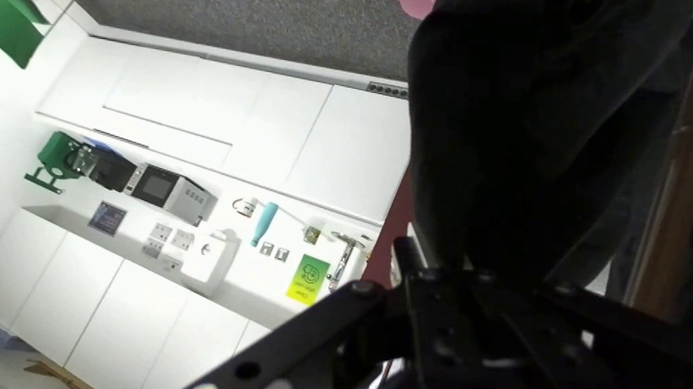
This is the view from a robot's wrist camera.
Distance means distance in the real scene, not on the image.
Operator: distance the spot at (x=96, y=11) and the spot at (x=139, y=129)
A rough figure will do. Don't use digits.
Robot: one hundred eighteen centimetres
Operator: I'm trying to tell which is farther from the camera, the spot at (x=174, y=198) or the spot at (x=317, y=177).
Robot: the spot at (x=174, y=198)
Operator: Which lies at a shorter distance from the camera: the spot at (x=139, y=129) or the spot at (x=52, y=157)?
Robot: the spot at (x=139, y=129)
